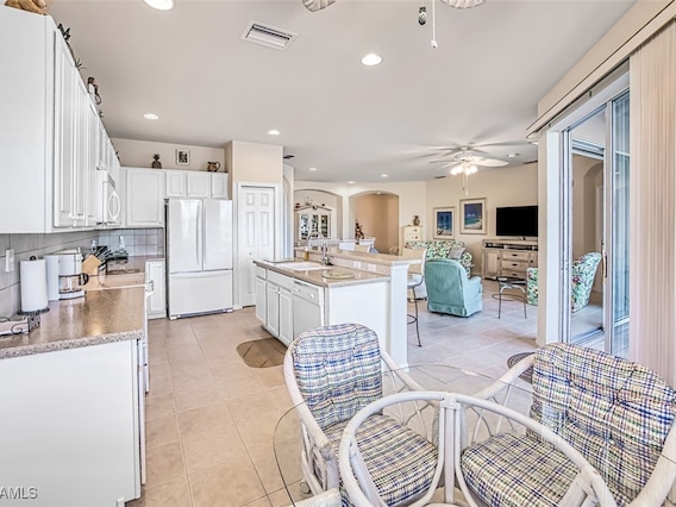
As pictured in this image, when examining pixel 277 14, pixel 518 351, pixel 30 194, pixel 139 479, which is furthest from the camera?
pixel 518 351

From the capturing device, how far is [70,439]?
1.49 metres

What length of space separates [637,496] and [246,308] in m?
5.12

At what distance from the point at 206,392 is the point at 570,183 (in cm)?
403

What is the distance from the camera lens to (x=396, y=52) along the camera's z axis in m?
2.74

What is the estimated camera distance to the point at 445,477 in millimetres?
1350

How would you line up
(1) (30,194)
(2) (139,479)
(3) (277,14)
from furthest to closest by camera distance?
1. (3) (277,14)
2. (2) (139,479)
3. (1) (30,194)

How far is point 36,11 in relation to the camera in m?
1.44

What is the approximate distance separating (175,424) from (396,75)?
3312 mm

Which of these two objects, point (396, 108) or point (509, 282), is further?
point (509, 282)

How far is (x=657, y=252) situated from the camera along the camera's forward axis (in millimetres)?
1914

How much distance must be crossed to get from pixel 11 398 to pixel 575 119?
4404 mm

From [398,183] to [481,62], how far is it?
7.85 metres

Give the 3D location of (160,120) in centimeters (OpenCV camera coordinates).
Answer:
(-223, -166, 439)

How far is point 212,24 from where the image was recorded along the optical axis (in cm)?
237

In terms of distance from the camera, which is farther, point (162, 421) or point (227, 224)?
point (227, 224)

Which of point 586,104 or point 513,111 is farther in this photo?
point 513,111

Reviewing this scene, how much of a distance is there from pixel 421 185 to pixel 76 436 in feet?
33.4

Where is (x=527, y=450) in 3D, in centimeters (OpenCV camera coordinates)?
(74, 77, 138)

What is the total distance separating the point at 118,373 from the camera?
1.57m

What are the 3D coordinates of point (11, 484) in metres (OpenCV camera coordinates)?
(-1.31, 0.93, 1.40)

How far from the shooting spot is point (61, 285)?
2.32 metres

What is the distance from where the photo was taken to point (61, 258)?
240 cm
